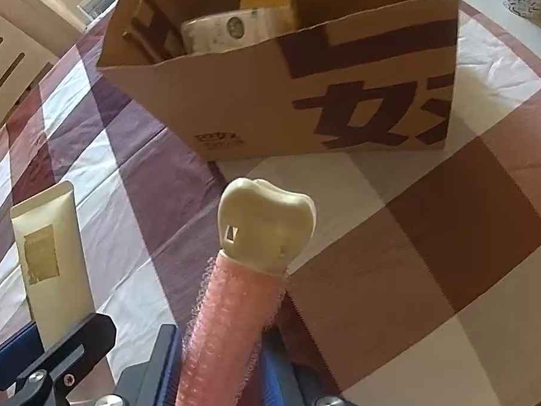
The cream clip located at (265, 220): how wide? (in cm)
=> About 2.8 cm
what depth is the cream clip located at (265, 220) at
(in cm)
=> About 10.0 cm
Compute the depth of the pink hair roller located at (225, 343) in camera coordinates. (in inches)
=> About 4.4 in
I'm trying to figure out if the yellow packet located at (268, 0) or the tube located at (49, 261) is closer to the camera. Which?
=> The tube
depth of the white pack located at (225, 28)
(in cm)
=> About 25.3 cm
